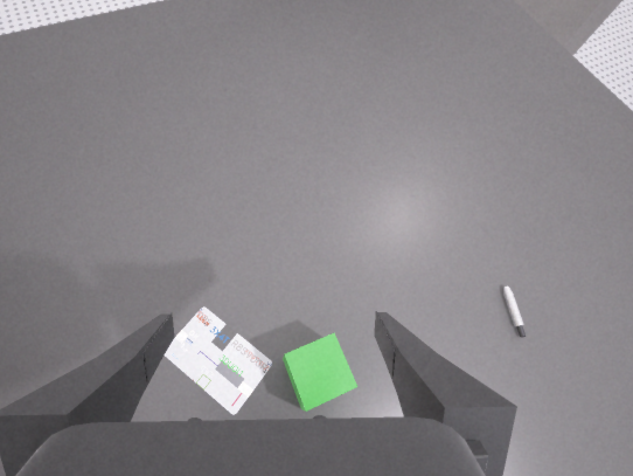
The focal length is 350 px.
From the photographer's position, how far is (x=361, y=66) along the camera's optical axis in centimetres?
48.9

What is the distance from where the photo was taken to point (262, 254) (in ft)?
1.174

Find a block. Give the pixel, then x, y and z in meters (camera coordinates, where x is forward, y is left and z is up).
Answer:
(319, 372), at (0.276, -0.002, -0.107)

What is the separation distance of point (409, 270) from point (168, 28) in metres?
0.460

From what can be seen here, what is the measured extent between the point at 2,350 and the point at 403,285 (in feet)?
1.228

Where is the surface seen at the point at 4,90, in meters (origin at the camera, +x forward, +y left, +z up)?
(0.403, 0.376, 0.177)

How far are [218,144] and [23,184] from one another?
8.23 inches

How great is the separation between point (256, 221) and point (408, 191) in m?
0.182

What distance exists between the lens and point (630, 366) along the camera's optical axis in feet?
1.169

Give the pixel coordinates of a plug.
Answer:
(514, 310)

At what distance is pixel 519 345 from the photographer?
351 mm

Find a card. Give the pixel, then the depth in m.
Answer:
(218, 359), 0.311 m

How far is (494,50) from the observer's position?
1.754 ft

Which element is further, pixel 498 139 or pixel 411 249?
pixel 498 139

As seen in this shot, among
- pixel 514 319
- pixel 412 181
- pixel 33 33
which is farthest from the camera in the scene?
pixel 33 33

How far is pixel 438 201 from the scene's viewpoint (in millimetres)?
410

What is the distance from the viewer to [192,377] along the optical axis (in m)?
0.303

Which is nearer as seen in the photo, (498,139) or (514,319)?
(514,319)

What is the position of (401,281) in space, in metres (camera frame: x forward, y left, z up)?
(0.364, -0.088, -0.045)

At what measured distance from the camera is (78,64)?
0.432m
